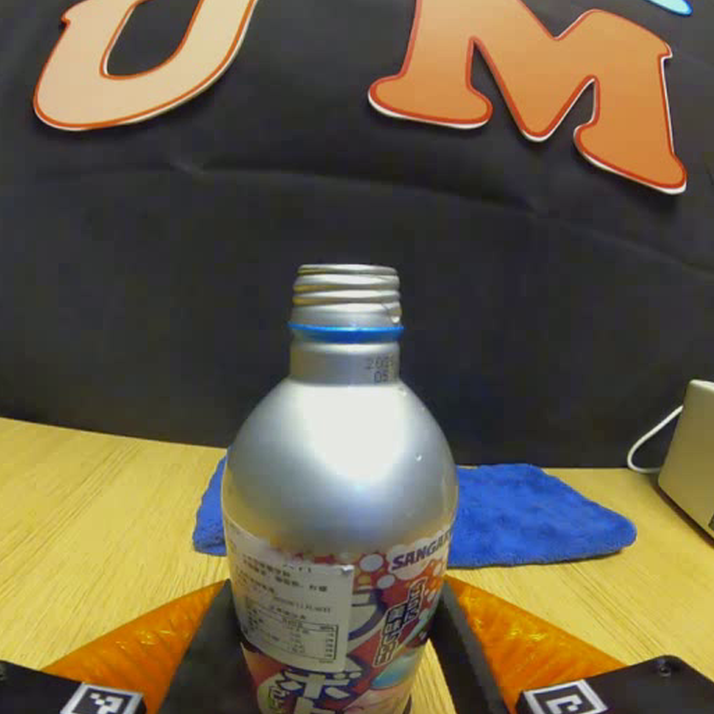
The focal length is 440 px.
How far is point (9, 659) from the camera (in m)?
0.103
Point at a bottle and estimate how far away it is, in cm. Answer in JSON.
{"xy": [341, 466], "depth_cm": 8.2}
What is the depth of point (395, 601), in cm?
8.8
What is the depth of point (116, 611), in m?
0.147
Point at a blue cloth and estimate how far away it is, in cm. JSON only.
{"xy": [526, 519], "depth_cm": 23.2}
